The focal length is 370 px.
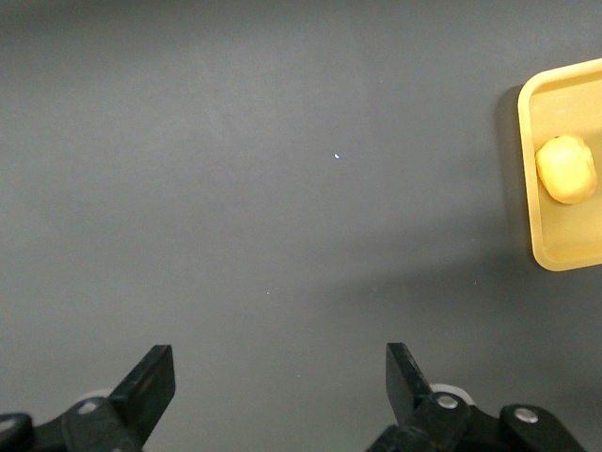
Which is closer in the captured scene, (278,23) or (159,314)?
(278,23)

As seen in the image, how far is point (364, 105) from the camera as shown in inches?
19.43

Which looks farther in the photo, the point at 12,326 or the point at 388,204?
the point at 12,326

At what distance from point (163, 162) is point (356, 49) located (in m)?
0.309

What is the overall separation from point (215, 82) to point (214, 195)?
0.509ft

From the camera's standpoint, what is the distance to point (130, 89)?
19.87 inches

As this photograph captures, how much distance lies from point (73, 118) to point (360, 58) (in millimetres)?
411

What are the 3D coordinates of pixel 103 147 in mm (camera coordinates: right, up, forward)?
(-288, 119, 521)

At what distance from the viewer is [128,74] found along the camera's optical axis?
0.501m

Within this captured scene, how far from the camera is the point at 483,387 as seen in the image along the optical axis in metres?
0.561

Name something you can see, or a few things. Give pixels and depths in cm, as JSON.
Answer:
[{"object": "tray", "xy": [555, 245], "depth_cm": 51.1}]

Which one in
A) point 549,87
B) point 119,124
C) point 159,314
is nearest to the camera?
point 549,87

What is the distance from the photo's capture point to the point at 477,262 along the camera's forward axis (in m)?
0.526

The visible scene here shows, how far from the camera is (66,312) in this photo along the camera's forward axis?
0.573 m

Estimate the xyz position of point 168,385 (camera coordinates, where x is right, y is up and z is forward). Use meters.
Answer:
(-0.055, -0.063, 0.148)

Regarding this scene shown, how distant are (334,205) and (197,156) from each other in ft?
0.680

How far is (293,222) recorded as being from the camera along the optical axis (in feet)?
1.733

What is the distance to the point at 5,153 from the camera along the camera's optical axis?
20.87 inches
